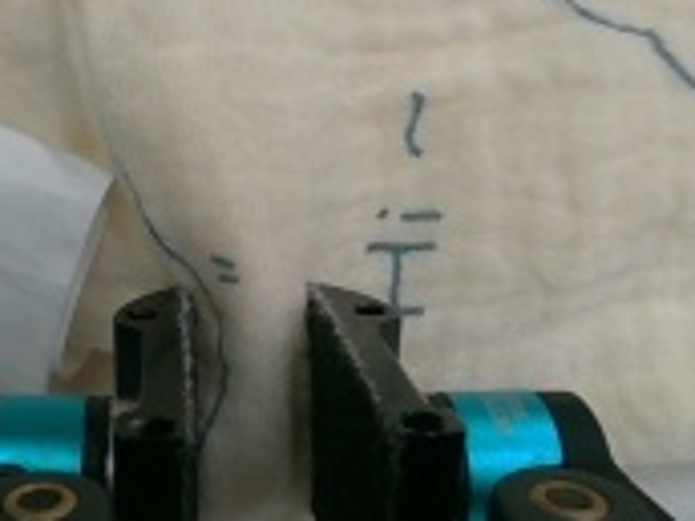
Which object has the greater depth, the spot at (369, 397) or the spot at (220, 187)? The spot at (220, 187).
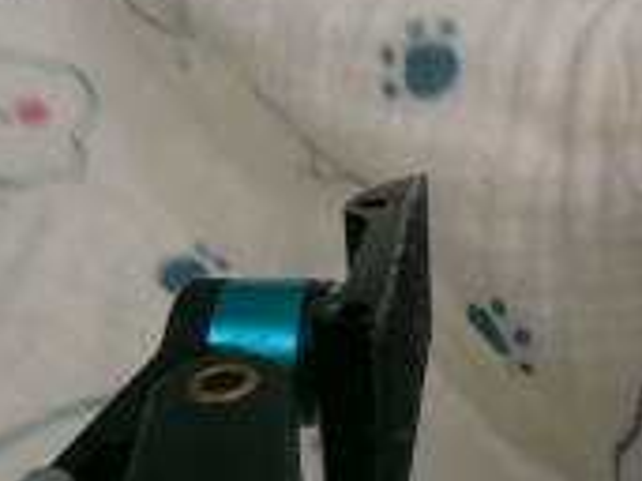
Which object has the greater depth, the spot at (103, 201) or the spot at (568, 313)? The spot at (103, 201).
